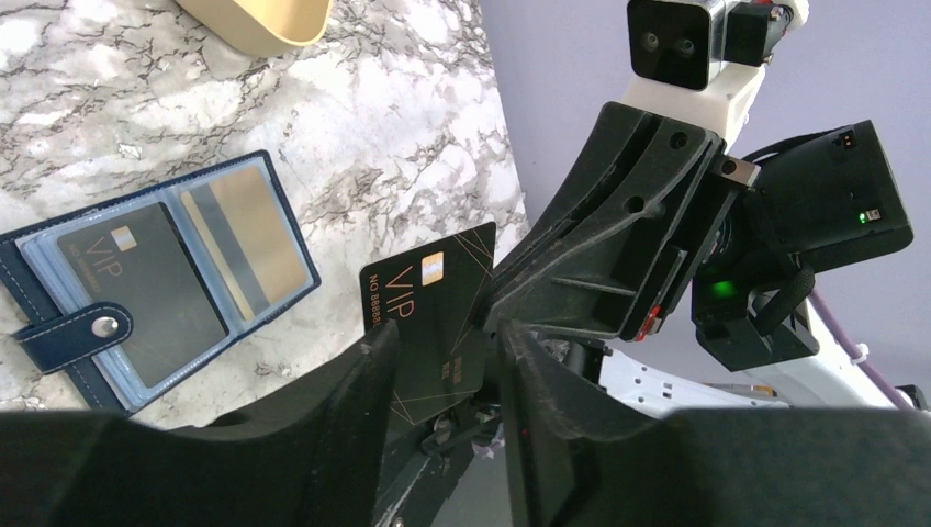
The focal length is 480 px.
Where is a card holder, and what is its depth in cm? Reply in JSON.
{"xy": [186, 255], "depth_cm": 26.4}
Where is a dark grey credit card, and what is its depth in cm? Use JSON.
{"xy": [127, 255], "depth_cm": 23.8}
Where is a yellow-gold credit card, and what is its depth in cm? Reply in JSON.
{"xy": [231, 205], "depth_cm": 29.0}
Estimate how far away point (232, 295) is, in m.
0.29
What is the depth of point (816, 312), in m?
0.34
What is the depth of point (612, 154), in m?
0.21
